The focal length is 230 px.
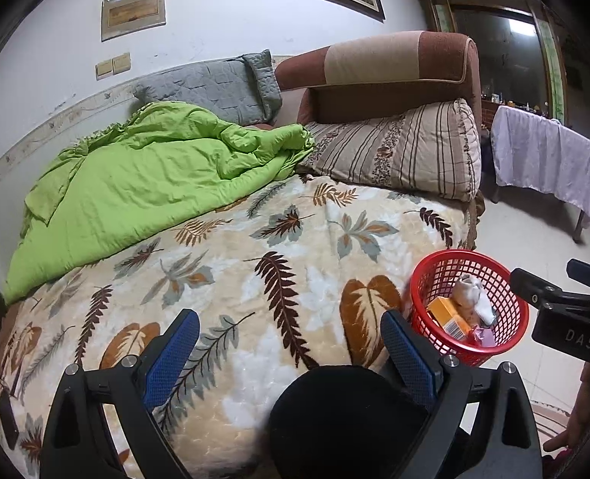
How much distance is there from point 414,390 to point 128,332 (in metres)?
0.392

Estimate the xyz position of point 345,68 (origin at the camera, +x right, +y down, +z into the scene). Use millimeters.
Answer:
(200, -667, 713)

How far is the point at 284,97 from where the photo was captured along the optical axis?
982 mm

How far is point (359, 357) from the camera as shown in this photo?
0.828 ft

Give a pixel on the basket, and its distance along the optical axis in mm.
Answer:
[436, 266], 345 mm

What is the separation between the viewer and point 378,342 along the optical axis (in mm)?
273

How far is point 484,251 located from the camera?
0.921m

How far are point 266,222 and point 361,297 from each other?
30.8cm

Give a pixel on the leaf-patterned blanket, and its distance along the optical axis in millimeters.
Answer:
(254, 259), 415 millimeters

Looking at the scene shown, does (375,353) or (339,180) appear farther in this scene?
(339,180)

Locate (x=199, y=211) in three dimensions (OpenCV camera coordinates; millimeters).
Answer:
(-274, -82, 629)

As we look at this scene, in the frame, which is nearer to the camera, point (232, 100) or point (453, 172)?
point (453, 172)

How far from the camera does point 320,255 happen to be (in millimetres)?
390

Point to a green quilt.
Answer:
(140,183)

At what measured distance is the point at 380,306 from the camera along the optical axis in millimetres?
301

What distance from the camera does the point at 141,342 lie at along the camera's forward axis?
265mm

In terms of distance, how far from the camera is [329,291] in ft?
1.055

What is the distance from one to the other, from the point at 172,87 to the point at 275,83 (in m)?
0.457

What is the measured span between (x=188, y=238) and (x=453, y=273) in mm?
575

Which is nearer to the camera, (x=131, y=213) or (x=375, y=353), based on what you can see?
(x=375, y=353)
